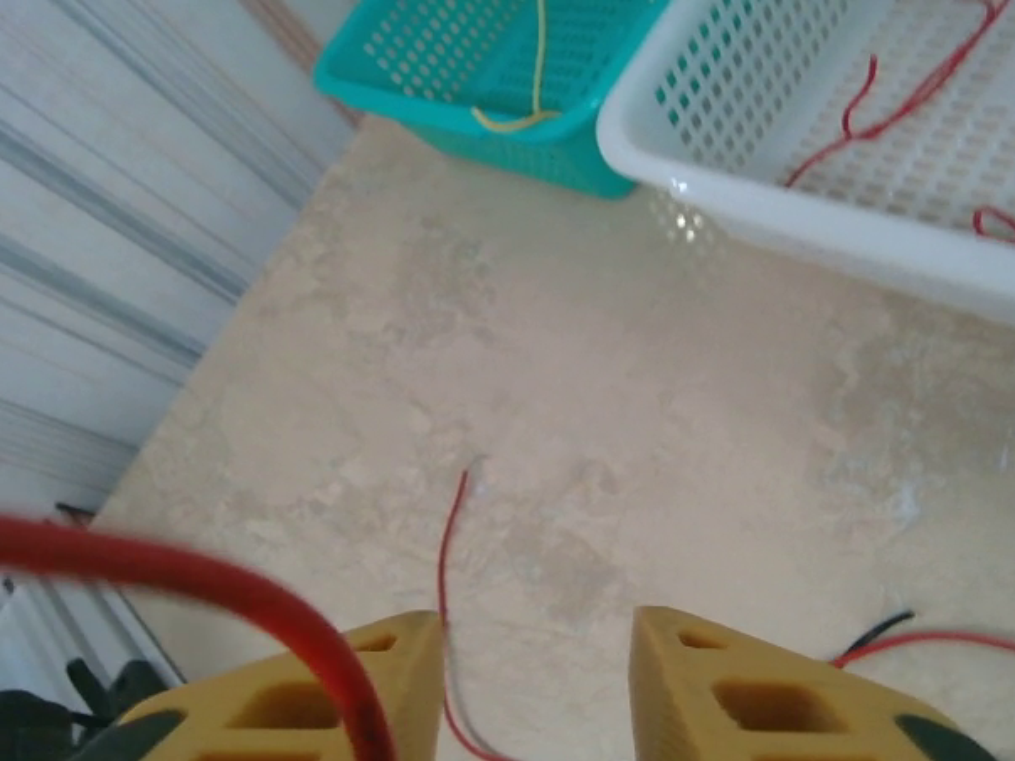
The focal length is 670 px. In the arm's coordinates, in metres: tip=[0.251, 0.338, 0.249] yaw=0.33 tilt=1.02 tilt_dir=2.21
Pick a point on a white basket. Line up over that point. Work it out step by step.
White basket: at (734, 88)
Where the gripper would land: (786, 712)
Error right in the image ≈ 0.031 m (measured parallel to the ground, though from here the point appears left of the landing spot)
Error up in the image ≈ 0.300 m
Image right, in the arm's axes = (cos(yaw), sin(yaw)) = (cos(0.33), sin(0.33)) = (0.946, 0.324)
Image up, in the arm's axes = (-sin(yaw), cos(yaw)) = (-0.324, 0.946)
Move = error right × image right + error up × image up = 0.031 × (0.946, 0.324) + 0.300 × (-0.324, 0.946) = (-0.068, 0.294) m
New position = tip + move = (0.251, 0.338) + (-0.068, 0.294) = (0.183, 0.632) m
Length of the move = √((-0.068)² + 0.294²) = 0.302 m
Lined up before the move (within 0.02 m)? 0.302 ≥ 0.02, so no
